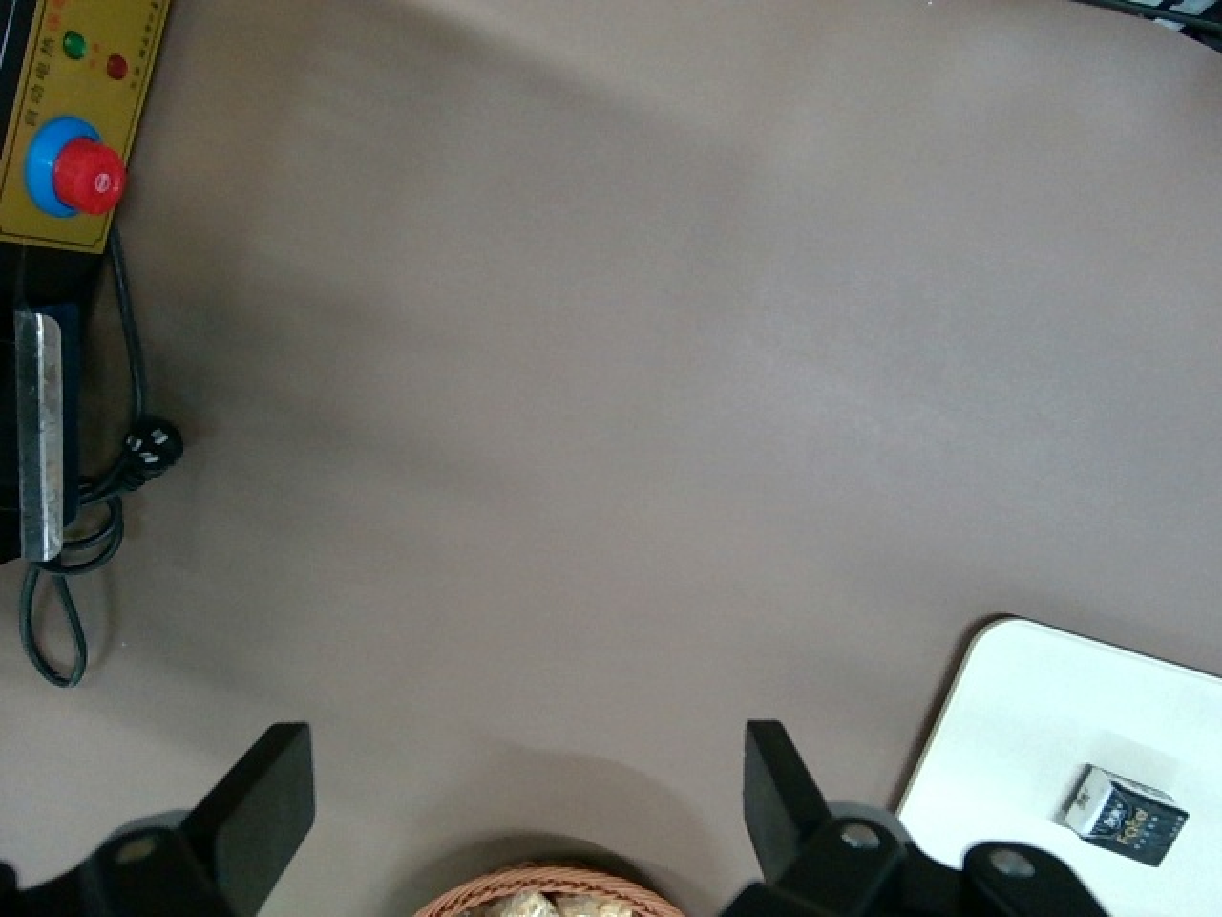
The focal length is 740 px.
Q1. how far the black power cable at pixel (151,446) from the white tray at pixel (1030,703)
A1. 64.9 centimetres

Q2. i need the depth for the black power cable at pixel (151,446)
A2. 50.9 centimetres

